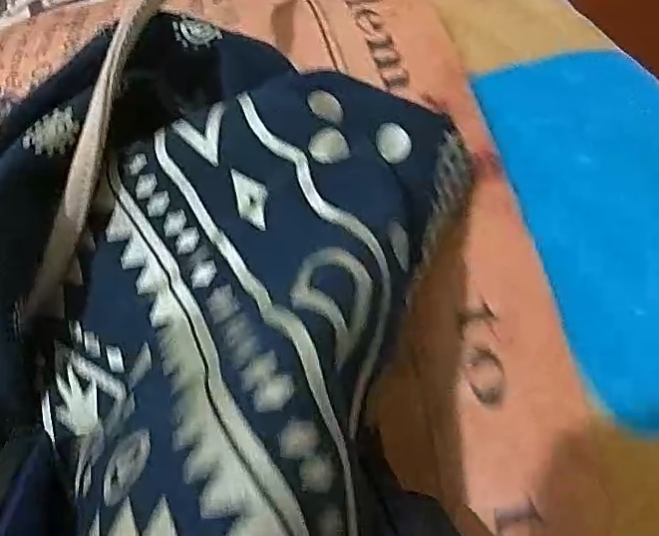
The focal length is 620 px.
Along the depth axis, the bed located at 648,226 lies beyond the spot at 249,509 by 6 cm.
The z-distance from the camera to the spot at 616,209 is 14 cm.
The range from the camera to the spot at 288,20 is 18 cm.
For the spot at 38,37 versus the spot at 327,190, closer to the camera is the spot at 327,190.
